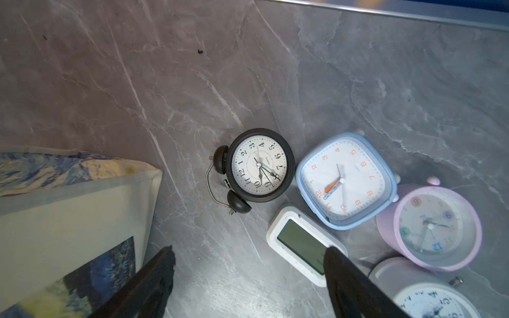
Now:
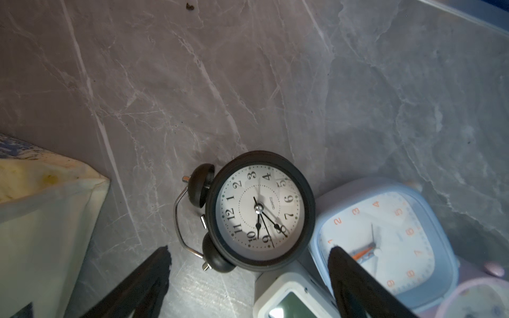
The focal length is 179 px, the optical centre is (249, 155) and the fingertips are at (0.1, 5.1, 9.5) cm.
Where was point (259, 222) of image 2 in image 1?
[260, 174]
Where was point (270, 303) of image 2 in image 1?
[276, 229]
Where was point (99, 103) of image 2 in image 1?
[151, 123]
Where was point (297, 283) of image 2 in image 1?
[292, 212]
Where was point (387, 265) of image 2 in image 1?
[353, 189]
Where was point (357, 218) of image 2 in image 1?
[326, 162]
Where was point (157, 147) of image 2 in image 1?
[190, 144]
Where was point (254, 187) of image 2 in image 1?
[254, 153]
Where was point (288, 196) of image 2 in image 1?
[277, 154]
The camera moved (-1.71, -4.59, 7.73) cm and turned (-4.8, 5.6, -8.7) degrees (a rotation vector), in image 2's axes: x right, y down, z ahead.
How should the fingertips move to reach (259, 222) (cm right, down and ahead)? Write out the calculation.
Same point in image 1: (260, 174)
Lens distortion: small
With the camera's turn undone = (260, 174) rotated by (4.8, -5.6, 8.7) degrees = (241, 159)
Shift in y = 159 − 222 = -63 px
Pixels from centre = 159 − 155 = 4 px
Depth = (focal length × move down − pixels from centre × move ahead) / shift = (179 × (-4.59) − 4 × 7.73) / (-63) = (-821.61 − 30.92) / (-63) = -852.53 / (-63) = 13.5 cm
Right of the camera ≈ 0.7 cm
Down from the camera ≈ 4.7 cm
Offset = (right, down, depth) − fingertips = (0.7, 4.7, 13.5) − (0.1, 5.1, 9.5) = (0.6, -0.4, 4.0) cm
Would the fingertips close on that exact spot? no
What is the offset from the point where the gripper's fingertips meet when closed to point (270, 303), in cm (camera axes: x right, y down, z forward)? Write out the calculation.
Same point in image 1: (276, 229)
Lens distortion: small
With the camera's turn undone = (276, 229) rotated by (4.8, -5.6, 8.7) degrees = (248, 213)
Shift in y = 213 − 303 = -90 px
Pixels from centre = 213 − 155 = 58 px
Depth = (focal length × move down − pixels from centre × move ahead) / shift = (179 × (-4.59) − 58 × 7.73) / (-90) = (-821.61 − 448.34) / (-90) = -1269.95 / (-90) = 14.1 cm
Right of the camera ≈ 1.7 cm
Down from the camera ≈ 10.9 cm
Offset = (right, down, depth) − fingertips = (1.7, 10.9, 14.1) − (0.1, 5.1, 9.5) = (1.6, 5.8, 4.6) cm
Would the fingertips close on that exact spot? no
